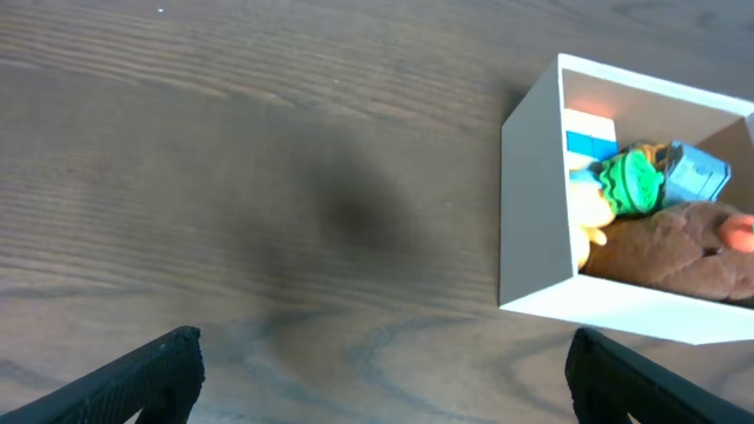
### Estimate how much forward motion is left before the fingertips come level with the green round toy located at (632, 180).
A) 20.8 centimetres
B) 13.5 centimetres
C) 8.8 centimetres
A) 20.8 centimetres

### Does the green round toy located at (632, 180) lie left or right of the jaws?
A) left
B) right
B) right

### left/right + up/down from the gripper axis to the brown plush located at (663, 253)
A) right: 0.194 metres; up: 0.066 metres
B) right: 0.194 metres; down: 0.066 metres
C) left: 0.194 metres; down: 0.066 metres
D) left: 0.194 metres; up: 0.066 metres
B) right: 0.194 metres; down: 0.066 metres

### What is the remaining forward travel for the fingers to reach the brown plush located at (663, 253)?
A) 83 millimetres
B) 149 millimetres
B) 149 millimetres

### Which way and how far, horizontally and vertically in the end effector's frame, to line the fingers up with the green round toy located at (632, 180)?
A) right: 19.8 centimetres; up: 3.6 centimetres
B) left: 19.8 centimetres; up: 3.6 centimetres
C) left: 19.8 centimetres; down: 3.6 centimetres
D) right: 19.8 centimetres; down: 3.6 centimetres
D) right: 19.8 centimetres; down: 3.6 centimetres

